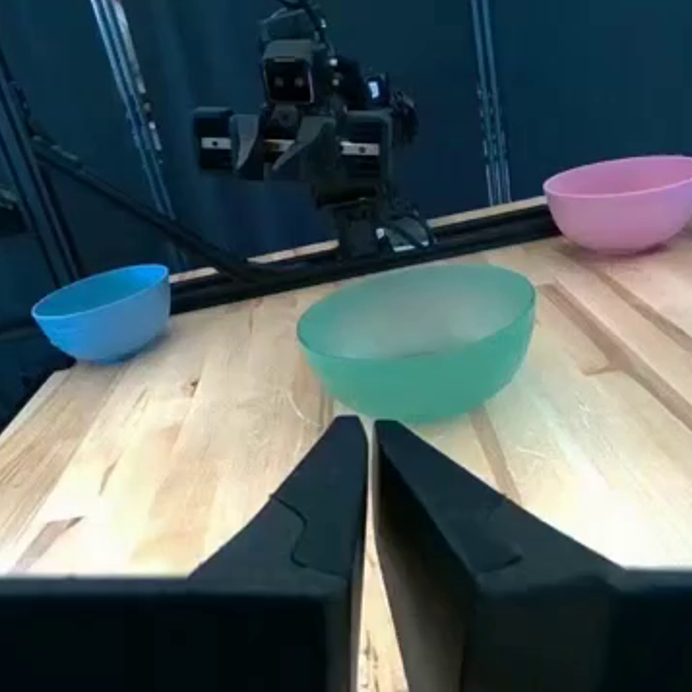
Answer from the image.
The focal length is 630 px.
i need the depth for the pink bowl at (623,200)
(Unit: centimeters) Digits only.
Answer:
58.2
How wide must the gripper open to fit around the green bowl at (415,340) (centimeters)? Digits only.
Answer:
14.8
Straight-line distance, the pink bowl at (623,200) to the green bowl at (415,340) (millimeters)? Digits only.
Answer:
249
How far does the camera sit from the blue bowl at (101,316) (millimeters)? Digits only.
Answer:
629
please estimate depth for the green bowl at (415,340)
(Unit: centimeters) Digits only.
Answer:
52.5
